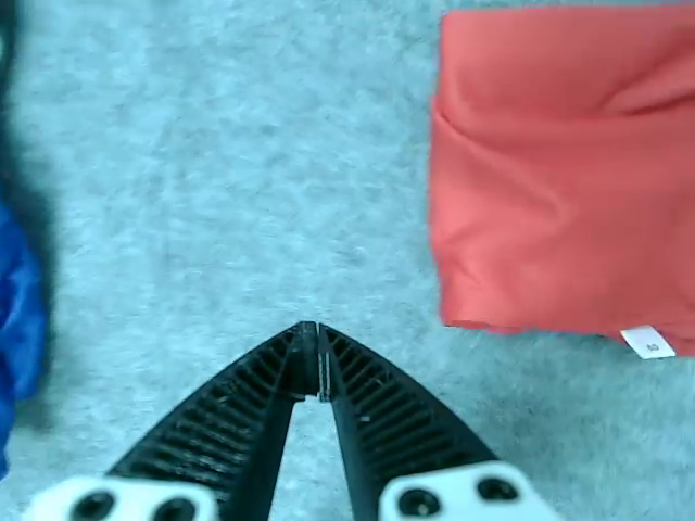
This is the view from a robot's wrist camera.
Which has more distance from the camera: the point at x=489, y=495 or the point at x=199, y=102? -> the point at x=199, y=102
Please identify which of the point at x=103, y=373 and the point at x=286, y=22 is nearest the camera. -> the point at x=286, y=22
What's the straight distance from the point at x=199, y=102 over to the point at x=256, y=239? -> roughly 6.8cm
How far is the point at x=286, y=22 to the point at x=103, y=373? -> roughly 20.0cm
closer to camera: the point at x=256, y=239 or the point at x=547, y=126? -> the point at x=547, y=126
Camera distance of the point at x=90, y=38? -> roughly 21.6cm
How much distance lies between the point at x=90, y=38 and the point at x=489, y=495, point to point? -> roughly 23.2cm
